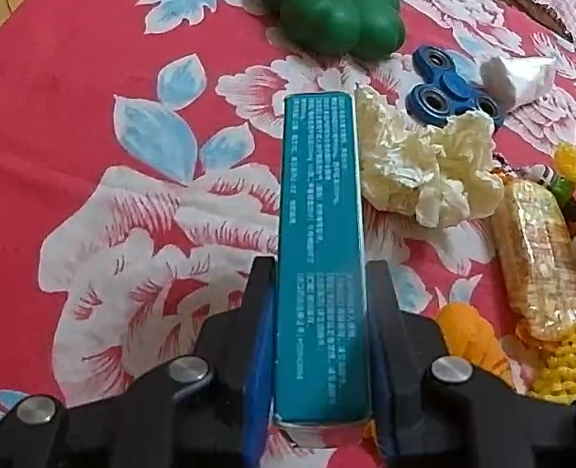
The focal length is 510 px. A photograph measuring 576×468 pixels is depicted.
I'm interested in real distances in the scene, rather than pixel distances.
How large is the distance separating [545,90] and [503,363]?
23.4 cm

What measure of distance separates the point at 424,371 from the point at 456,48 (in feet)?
1.026

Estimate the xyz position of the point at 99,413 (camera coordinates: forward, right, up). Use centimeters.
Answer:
(7.8, -3.2, -3.1)

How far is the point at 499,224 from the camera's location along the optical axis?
0.242 metres

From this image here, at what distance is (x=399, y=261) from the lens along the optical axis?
0.221 metres

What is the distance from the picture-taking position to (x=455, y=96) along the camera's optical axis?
286 mm

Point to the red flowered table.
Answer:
(21, 176)

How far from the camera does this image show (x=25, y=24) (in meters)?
0.212

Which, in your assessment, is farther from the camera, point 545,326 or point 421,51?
point 421,51

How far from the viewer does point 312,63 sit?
0.268 m

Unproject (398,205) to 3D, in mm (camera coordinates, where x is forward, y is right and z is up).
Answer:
(212, 47, 11)

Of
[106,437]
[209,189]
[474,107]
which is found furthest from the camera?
[474,107]

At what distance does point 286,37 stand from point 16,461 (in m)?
0.258

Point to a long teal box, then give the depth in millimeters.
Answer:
(318, 225), 115 millimeters

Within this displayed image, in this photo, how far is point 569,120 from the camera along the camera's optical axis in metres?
0.347

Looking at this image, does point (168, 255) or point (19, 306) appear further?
point (168, 255)

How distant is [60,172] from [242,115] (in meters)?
0.090

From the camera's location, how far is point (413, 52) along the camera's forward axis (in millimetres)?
306

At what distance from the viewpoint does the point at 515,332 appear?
0.725 ft
